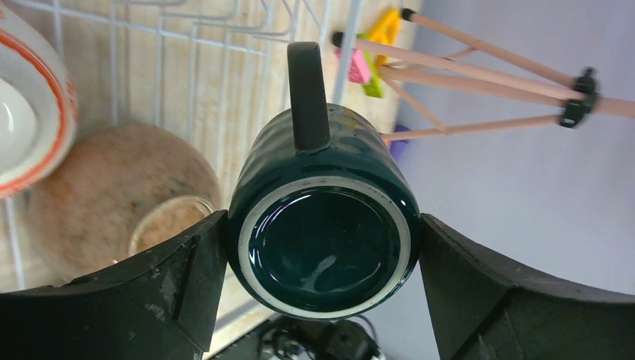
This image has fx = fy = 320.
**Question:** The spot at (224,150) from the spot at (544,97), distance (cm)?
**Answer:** Around 40.9 cm, point to point.

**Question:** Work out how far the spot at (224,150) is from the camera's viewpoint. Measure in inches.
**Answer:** Roughly 13.8 in from the viewpoint.

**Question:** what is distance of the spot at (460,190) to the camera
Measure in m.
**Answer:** The depth is 0.706 m.

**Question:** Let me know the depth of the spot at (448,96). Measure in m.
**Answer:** About 0.685 m from the camera.

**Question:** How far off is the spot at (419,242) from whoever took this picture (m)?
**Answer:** Maybe 0.130 m.

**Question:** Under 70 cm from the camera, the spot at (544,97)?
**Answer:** Yes.

